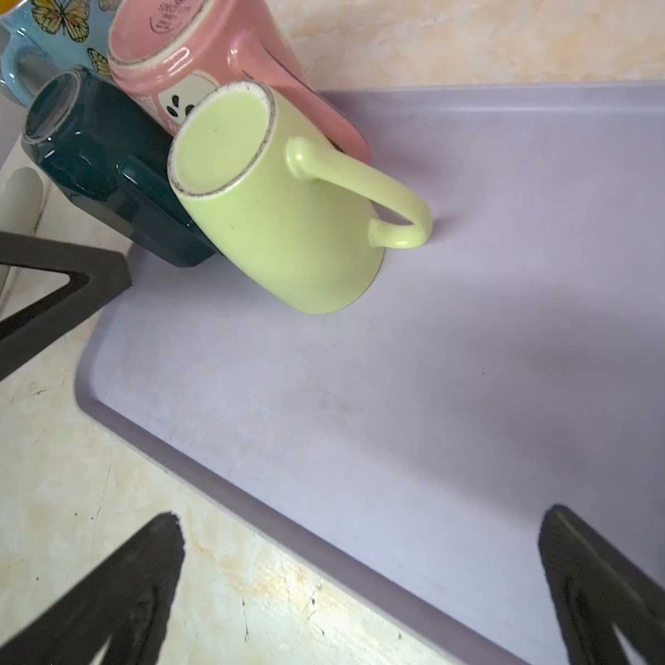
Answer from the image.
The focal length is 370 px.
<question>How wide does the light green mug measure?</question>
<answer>roughly 7.1 centimeters</answer>
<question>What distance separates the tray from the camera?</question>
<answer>roughly 20.1 centimeters</answer>
